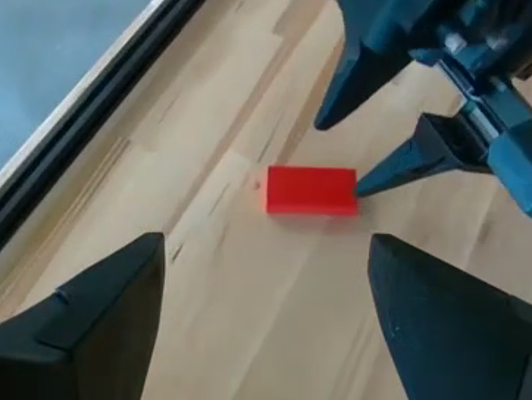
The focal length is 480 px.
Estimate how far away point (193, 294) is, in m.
0.30
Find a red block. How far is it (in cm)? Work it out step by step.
Location: (307, 190)
Endpoints: (311, 213), (313, 167)
Size in the image = sqrt((313 - 311)^2 + (213 - 167)^2) = 46 px
Physical size ≈ 3.1 cm
Depth = focal length * physical size / size in the image = 480 * 3.1 / 46 = 32.3 cm
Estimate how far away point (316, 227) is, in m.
0.32
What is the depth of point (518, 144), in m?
0.19
